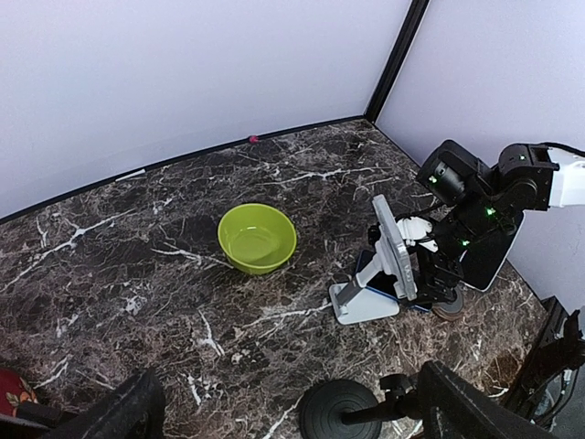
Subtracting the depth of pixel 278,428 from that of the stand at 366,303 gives thirteen centimetres.
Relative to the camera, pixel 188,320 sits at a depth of forty centimetres.
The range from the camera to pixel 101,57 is thirty-seven centimetres.
